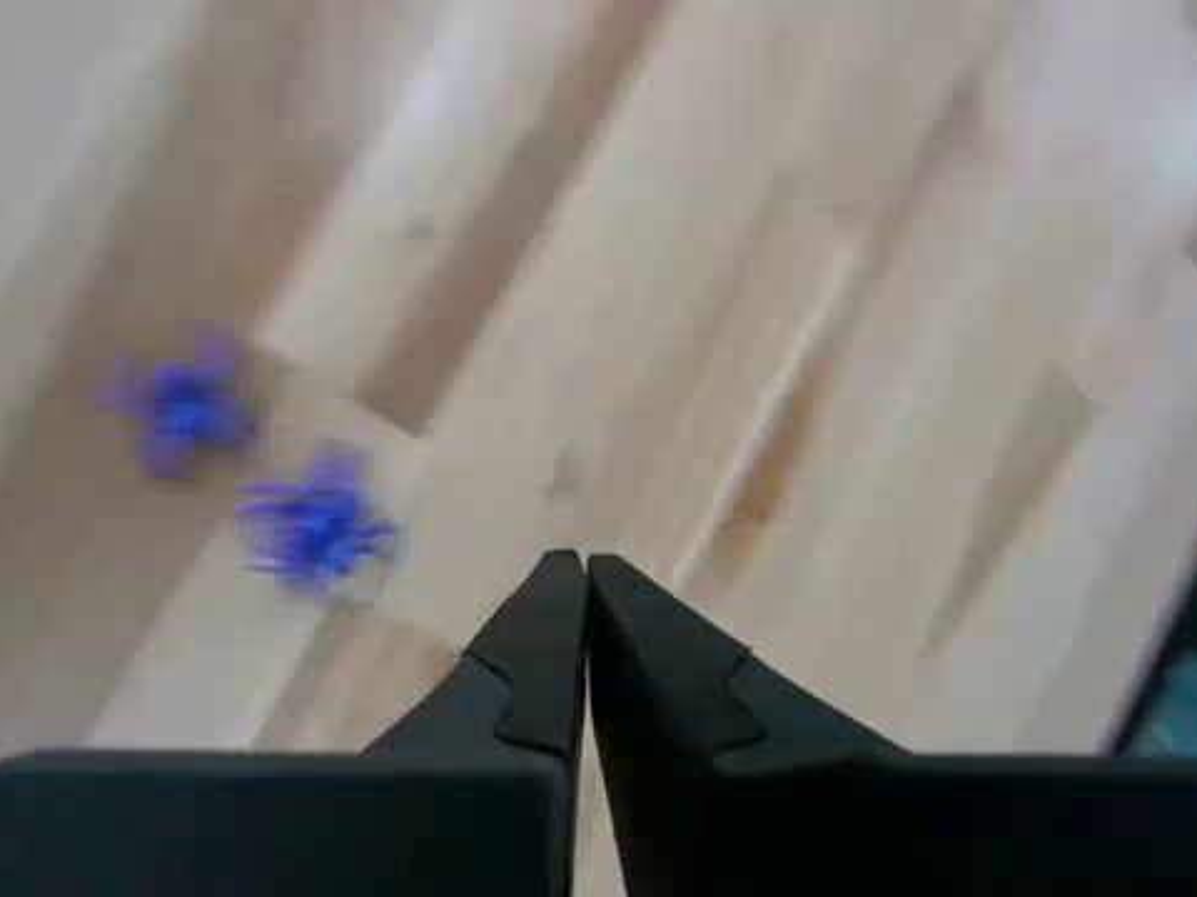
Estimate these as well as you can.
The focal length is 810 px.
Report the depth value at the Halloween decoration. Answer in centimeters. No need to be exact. 18
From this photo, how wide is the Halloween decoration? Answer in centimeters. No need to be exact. 3
